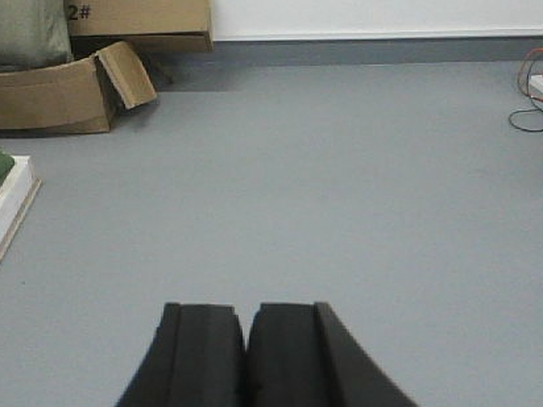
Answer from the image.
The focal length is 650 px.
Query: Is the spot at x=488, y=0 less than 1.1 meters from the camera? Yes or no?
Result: No
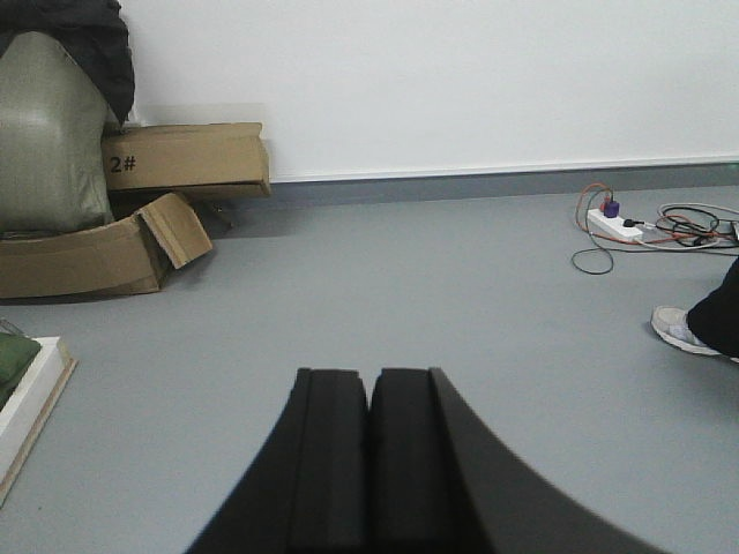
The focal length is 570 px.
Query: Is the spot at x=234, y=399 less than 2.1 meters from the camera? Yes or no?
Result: Yes
